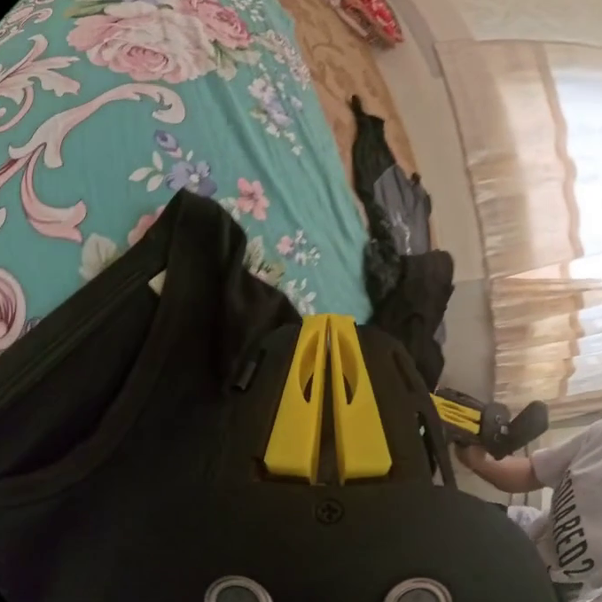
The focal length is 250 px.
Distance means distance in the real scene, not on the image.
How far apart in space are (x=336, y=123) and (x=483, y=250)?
1237 millimetres

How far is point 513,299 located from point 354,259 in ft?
4.822

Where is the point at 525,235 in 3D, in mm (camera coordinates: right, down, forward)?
(1229, -398, 1004)

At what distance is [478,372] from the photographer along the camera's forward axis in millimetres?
1588

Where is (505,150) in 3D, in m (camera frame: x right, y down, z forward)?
(1.034, -0.828, 0.886)

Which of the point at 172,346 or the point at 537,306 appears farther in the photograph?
the point at 537,306

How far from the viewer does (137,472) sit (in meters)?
0.105

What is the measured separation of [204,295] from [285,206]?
14.9cm

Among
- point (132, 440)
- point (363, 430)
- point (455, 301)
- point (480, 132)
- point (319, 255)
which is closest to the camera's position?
point (363, 430)

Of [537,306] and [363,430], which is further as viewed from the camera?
[537,306]

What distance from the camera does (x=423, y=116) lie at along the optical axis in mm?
1014

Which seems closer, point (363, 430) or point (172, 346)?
point (363, 430)

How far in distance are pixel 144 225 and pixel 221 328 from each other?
8.7cm

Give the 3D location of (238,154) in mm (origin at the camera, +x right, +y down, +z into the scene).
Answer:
(-63, -139, 215)

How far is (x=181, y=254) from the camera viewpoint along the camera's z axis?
0.505 feet

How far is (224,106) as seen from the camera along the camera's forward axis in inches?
8.01

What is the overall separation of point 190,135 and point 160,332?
160 millimetres

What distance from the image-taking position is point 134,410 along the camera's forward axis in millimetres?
115

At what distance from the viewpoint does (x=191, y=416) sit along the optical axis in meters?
0.142

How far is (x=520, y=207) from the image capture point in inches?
37.82

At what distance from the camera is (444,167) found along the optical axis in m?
1.089

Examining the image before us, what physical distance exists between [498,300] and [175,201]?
171.0 centimetres

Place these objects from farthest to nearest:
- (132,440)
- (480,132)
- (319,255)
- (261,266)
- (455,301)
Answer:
(455,301) > (480,132) > (319,255) > (261,266) > (132,440)
